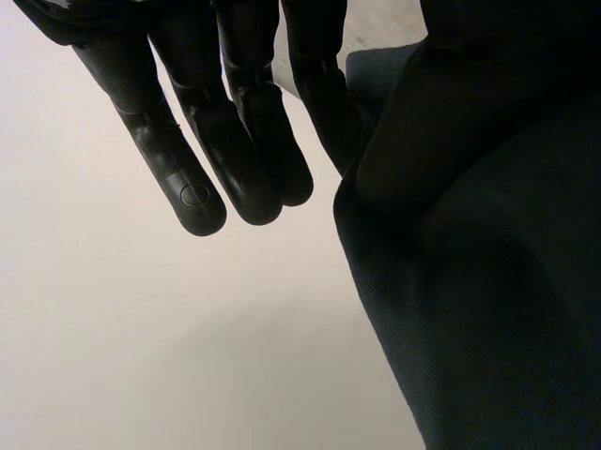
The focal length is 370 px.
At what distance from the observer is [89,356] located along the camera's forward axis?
411 millimetres

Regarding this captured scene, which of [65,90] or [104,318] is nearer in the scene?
[104,318]

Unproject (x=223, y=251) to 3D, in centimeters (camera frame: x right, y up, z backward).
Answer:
(-10.7, -3.3, -51.1)

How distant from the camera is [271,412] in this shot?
1.433 ft

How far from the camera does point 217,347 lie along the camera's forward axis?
455 mm

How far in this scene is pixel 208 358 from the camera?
44.6 centimetres

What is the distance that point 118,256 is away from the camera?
0.47 m

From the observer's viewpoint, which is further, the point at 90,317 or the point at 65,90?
the point at 65,90

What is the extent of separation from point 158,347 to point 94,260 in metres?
0.14

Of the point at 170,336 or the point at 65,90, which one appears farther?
the point at 65,90

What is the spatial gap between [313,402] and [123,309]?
0.26 meters

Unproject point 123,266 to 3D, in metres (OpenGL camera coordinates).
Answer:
(-0.226, -0.049, -0.466)

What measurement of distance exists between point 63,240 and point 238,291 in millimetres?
228

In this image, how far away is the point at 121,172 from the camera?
0.52 meters

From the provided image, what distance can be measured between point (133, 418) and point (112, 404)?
0.092ft

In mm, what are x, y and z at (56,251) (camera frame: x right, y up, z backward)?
(-301, -29, -449)

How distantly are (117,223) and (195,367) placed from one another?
0.21m

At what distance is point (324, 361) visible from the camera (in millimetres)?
479

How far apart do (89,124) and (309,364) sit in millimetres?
463

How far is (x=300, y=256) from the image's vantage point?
53.5 centimetres

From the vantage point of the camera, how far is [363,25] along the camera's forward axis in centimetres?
52.0
